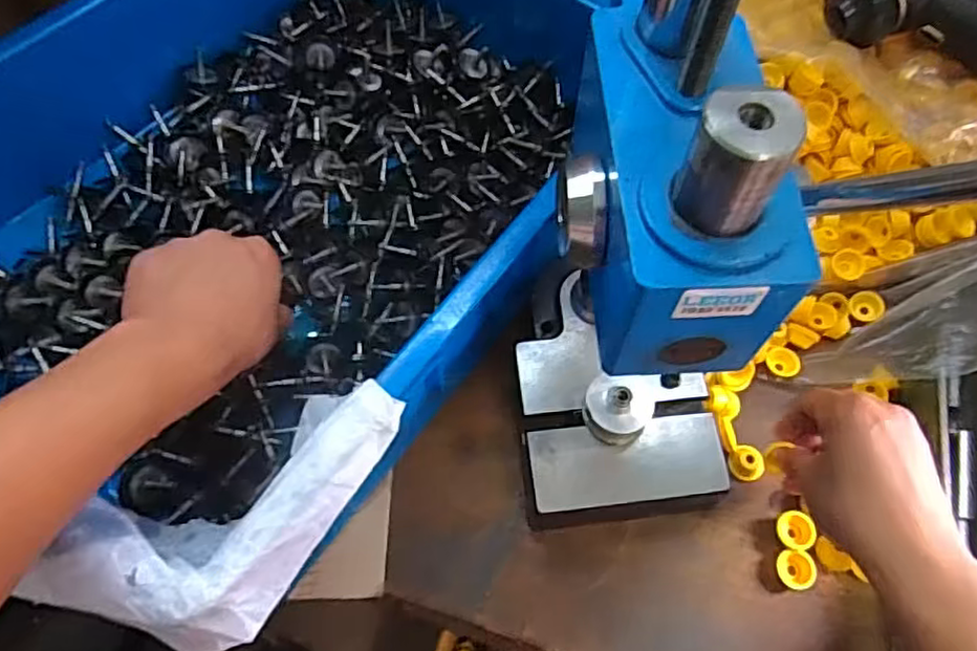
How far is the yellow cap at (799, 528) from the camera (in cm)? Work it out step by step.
Edges: (775, 530), (817, 530)
Physical size ≈ 2.8 cm
Size in the image = 817 − 775 = 42 px
Focal length ≈ 690 px
Distance from the camera = focal length × physical size / size in the image = 690 × 2.8 / 42 = 46.0 cm
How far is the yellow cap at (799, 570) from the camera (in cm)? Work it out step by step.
Edges: (775, 569), (817, 569)
Physical size ≈ 2.8 cm
Size in the image = 817 − 775 = 42 px
Distance from the camera = focal length × physical size / size in the image = 690 × 2.8 / 42 = 46.0 cm
